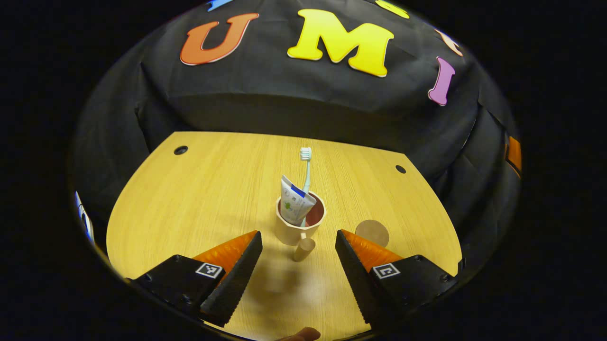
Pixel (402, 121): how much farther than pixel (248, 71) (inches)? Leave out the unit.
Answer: 4.7
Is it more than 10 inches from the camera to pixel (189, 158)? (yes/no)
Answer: yes
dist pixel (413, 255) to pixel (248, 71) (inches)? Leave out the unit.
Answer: 29.1
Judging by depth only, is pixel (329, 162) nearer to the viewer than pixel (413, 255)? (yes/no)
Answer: no
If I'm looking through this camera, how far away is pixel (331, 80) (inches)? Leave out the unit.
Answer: 15.1
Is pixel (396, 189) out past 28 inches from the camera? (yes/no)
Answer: no
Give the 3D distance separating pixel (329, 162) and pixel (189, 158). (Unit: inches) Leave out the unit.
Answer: 17.4
